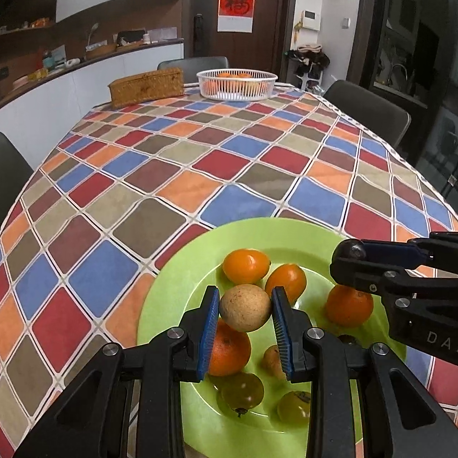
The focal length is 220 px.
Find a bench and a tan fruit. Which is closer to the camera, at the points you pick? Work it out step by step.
Bench: at (212, 165), depth ≈ 31.0 cm
Tan fruit: at (245, 307), depth ≈ 10.8 cm
Comparison: 10.8 < 31.0
Answer: tan fruit
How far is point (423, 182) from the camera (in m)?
0.352
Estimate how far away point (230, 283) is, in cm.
18.2
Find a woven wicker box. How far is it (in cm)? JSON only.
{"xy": [146, 87], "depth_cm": 53.1}
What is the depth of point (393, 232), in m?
0.245
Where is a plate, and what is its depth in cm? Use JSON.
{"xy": [175, 280], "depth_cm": 16.9}
